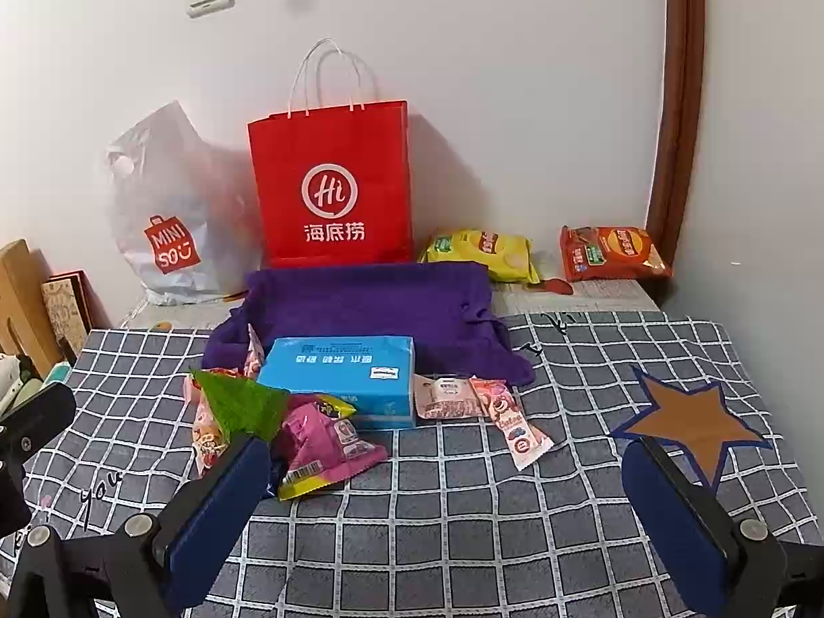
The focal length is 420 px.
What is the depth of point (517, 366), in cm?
45.7
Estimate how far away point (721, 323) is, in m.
0.57
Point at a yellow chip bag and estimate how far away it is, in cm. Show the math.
Location: (506, 254)
Endpoints: (427, 247), (531, 262)
Apparent size = √((531 - 427)² + (262 - 247)²) = 105 px
Actual size ≈ 16.5 cm
Depth = focal length × actual size / apparent size = 420 × 16.5 / 105 = 66.0 cm
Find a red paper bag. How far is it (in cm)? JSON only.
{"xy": [331, 169], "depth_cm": 54.9}
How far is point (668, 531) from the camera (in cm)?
7.6
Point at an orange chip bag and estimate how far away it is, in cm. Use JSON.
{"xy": [608, 251], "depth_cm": 66.5}
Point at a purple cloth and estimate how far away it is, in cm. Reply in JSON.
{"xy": [439, 306], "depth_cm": 57.7}
